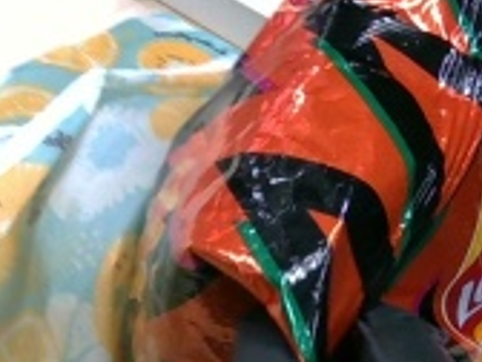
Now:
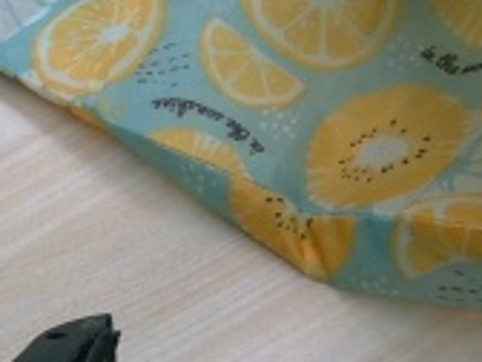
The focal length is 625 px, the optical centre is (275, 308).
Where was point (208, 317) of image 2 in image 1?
out of view
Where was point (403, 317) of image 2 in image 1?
out of view
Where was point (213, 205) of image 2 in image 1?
out of view
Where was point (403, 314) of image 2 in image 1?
out of view
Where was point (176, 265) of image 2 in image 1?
out of view
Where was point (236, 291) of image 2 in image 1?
out of view
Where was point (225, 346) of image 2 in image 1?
out of view
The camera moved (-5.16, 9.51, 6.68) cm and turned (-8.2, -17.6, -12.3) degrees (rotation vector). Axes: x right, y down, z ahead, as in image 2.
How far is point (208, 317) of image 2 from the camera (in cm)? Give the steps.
In image 1: out of view, so can't triangulate
Depth ≈ 16.9 cm
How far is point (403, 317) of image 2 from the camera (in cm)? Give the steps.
In image 1: out of view, so can't triangulate
Depth ≈ 16.8 cm
